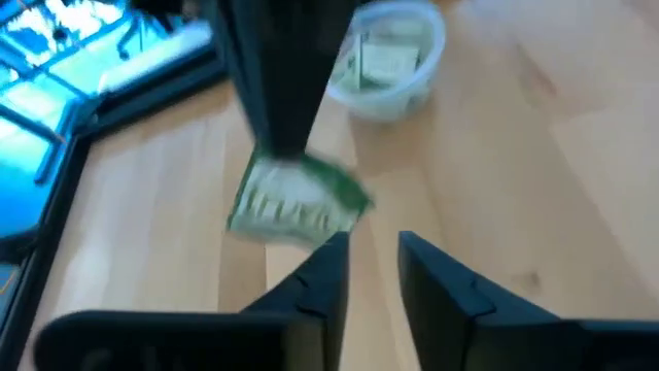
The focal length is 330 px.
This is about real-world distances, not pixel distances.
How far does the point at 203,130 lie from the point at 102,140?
19.0cm

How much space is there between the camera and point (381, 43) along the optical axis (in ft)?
0.916

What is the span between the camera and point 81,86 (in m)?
2.506

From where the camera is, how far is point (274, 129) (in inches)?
4.57

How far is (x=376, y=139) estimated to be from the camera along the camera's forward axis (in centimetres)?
29.7

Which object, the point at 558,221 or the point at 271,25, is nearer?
the point at 271,25

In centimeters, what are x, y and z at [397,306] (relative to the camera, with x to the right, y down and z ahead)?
(4.4, 8.0, 22.6)

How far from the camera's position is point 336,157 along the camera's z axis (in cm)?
30.4

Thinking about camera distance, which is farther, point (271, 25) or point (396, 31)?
point (396, 31)

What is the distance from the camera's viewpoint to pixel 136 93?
466mm

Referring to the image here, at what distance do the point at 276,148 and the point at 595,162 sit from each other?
0.222 metres

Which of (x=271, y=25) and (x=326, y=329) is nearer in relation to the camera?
(x=326, y=329)

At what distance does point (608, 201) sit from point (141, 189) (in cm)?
43.7

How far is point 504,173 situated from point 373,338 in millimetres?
149

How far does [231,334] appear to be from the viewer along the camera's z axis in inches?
1.35

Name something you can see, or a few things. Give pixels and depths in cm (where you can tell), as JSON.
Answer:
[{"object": "sachet", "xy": [293, 201], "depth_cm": 12.6}, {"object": "clear cup", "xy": [391, 62]}]

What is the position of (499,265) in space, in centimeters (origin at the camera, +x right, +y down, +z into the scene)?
(10.9, 5.0, 21.5)

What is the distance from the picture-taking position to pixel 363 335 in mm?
225
